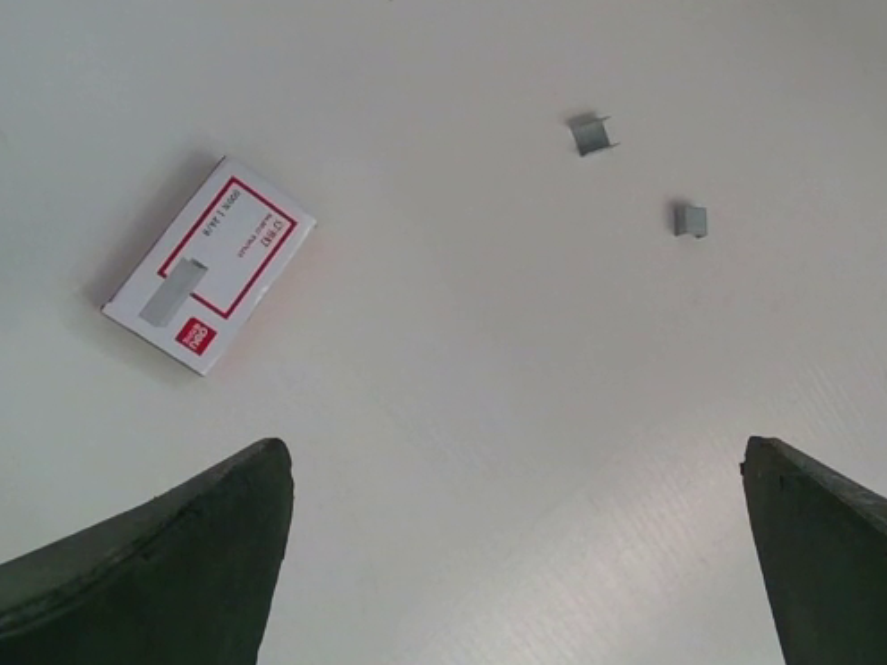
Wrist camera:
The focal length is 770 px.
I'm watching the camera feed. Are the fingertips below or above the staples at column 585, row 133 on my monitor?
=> below
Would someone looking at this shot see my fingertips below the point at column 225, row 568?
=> no
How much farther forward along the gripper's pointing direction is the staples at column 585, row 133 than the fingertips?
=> 21.4 centimetres
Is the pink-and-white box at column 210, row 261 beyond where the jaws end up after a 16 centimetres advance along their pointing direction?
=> no
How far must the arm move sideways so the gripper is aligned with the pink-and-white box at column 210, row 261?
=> 10.6 centimetres to the left
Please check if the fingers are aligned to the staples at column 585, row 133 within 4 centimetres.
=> no
